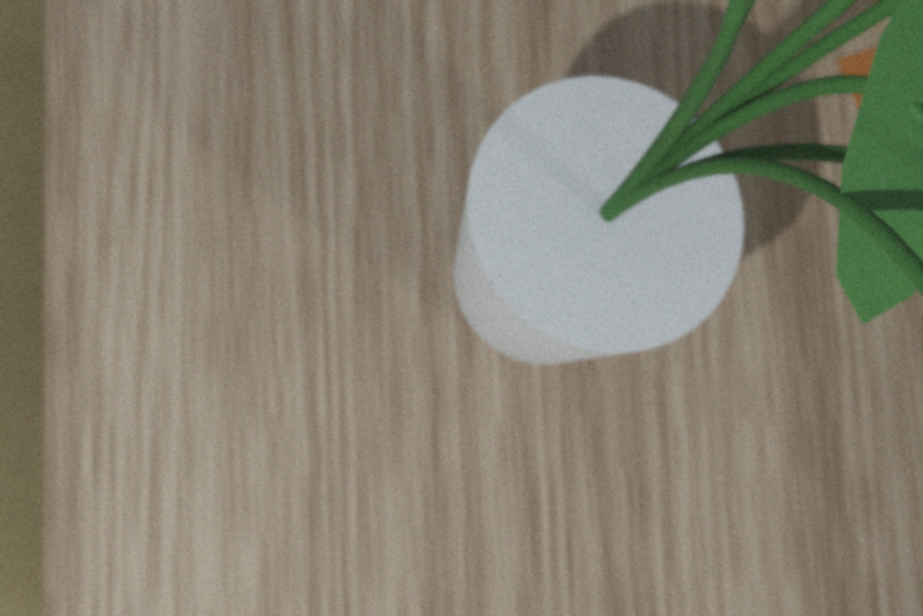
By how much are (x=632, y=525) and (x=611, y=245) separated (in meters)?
0.104

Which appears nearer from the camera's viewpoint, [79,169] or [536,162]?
[536,162]

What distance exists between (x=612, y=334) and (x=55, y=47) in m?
0.198

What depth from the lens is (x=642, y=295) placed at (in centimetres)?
52.0

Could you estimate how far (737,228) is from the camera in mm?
532

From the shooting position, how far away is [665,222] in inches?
20.75

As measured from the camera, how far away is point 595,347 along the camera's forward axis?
20.22 inches

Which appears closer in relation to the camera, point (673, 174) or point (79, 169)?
point (673, 174)

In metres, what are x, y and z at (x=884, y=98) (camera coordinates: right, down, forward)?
(0.084, -0.042, 0.372)

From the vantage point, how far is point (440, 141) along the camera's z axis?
1.957ft

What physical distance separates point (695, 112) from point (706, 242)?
99mm

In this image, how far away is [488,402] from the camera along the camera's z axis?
0.579m

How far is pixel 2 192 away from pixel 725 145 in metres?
0.932

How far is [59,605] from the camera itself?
537 millimetres

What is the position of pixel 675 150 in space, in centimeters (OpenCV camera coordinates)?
(5.4, -3.9, 46.8)

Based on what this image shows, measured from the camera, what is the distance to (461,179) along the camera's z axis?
59.5 centimetres

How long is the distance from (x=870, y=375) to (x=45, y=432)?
0.264m

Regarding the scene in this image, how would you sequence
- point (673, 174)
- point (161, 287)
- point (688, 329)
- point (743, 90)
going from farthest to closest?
point (161, 287), point (688, 329), point (673, 174), point (743, 90)

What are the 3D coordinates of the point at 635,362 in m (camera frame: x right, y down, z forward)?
(0.055, 0.017, 0.593)

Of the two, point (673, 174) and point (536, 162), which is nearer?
point (673, 174)

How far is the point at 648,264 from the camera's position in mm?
523

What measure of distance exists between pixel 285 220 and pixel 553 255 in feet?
0.334

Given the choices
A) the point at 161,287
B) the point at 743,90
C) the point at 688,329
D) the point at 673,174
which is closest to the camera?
the point at 743,90
